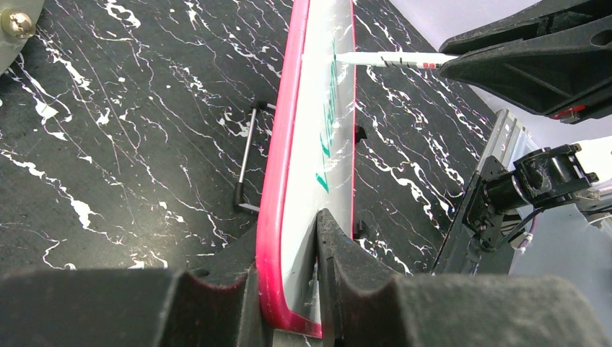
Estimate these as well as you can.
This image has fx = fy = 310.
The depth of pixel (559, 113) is 21.1 cm.
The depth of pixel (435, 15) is 67.7 cm.
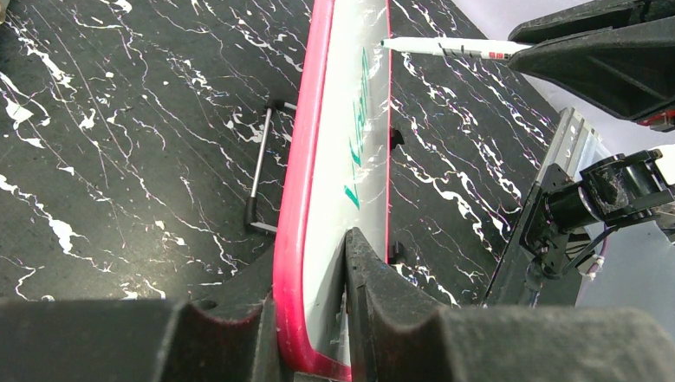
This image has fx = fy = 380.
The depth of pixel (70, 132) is 29.7 cm.
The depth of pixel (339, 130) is 12.5 cm.
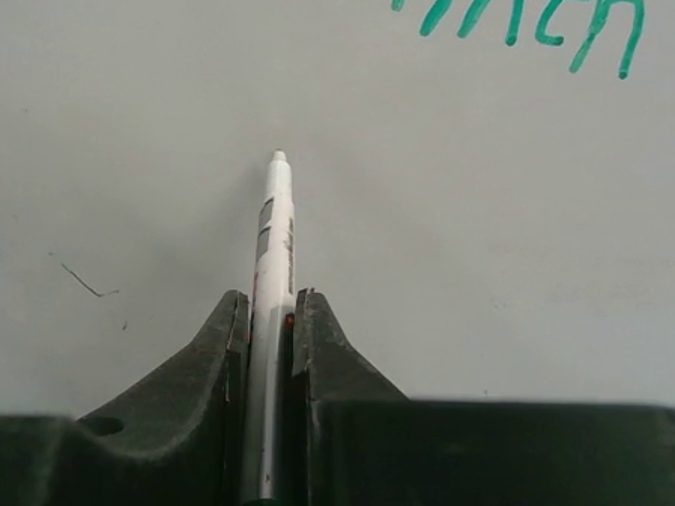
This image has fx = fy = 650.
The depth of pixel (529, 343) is 27.3 cm.
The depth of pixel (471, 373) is 27.7 cm.
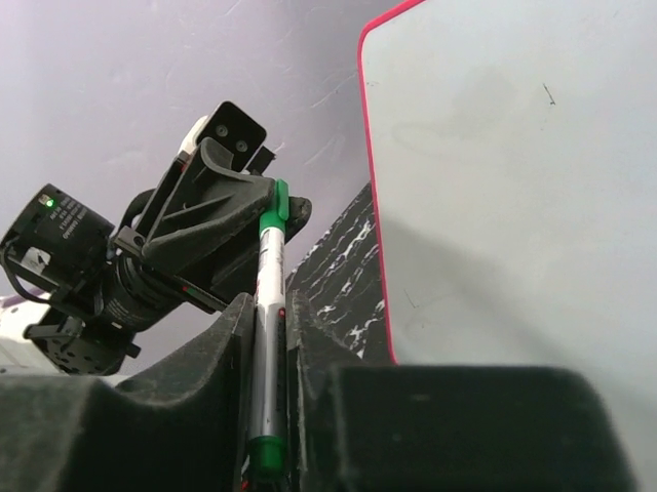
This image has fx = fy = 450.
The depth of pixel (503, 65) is 22.3 cm.
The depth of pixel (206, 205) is 21.9 cm.
